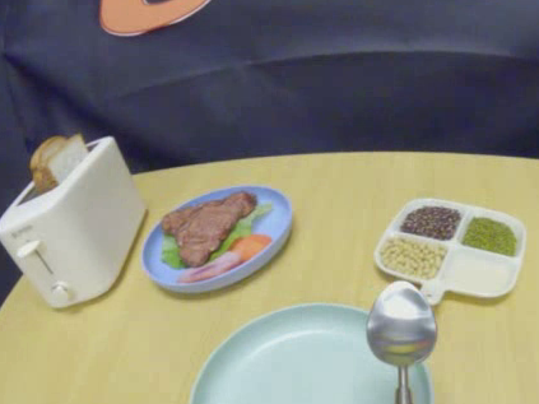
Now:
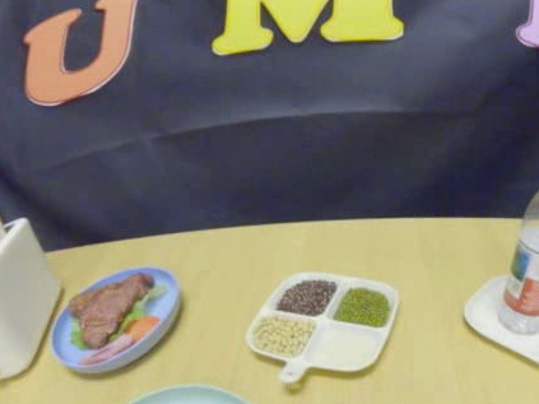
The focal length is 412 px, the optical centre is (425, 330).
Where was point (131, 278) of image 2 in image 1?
[234, 196]
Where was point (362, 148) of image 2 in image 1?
[471, 88]
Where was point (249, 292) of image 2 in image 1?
[365, 214]
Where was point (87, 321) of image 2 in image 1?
[185, 238]
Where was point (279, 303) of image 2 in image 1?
[403, 226]
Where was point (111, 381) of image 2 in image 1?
[216, 301]
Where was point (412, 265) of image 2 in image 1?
[531, 203]
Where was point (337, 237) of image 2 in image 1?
[451, 169]
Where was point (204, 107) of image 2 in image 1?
[306, 37]
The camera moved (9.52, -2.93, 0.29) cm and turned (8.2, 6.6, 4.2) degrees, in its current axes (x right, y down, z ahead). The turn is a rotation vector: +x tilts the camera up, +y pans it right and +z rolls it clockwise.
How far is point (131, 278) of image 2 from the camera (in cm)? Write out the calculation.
Same point in image 1: (234, 196)
Lens distortion: too large to triangulate
Depth by eye ≈ 47.4 cm
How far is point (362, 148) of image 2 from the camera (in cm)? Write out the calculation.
Same point in image 1: (471, 88)
Lens distortion: too large to triangulate
Depth by eye ≈ 71.5 cm
